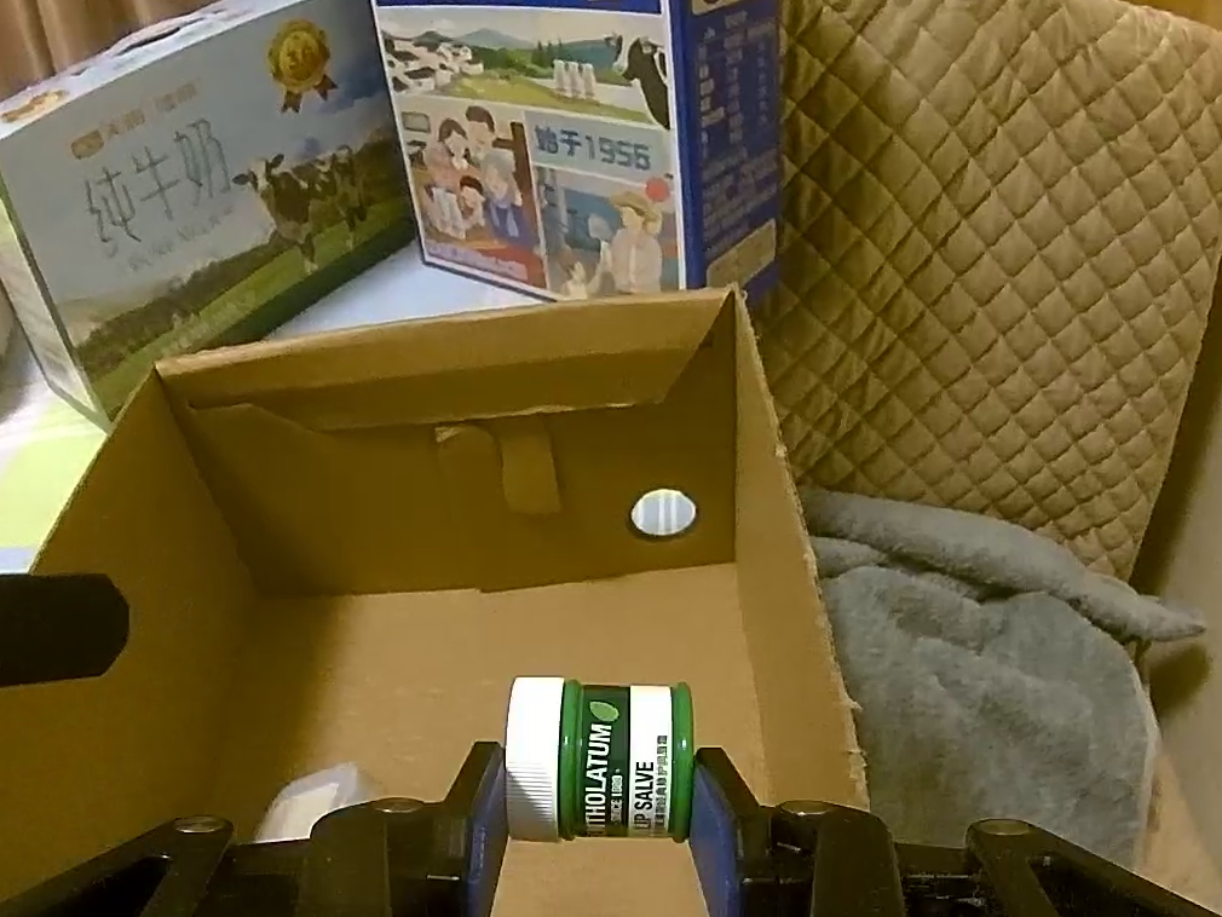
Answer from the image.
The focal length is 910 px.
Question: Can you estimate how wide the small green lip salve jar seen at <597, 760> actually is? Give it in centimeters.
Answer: Maybe 2.8cm.

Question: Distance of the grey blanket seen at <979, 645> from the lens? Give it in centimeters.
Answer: The grey blanket seen at <979, 645> sits about 61.3cm away.

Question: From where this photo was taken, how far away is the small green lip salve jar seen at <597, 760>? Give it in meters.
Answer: Close to 0.137m.

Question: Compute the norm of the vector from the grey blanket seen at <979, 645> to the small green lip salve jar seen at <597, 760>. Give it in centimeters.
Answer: Roughly 55.1cm.

